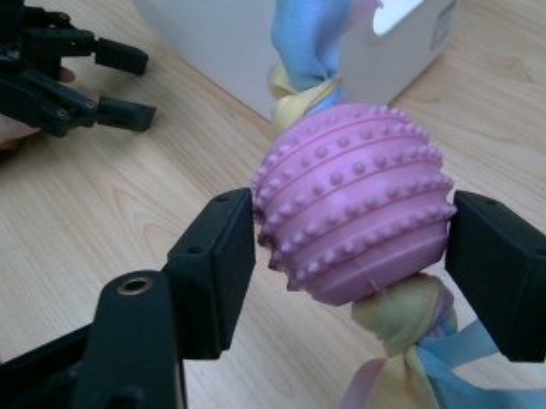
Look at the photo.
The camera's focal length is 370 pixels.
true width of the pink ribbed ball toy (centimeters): 5.3
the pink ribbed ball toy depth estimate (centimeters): 8.6
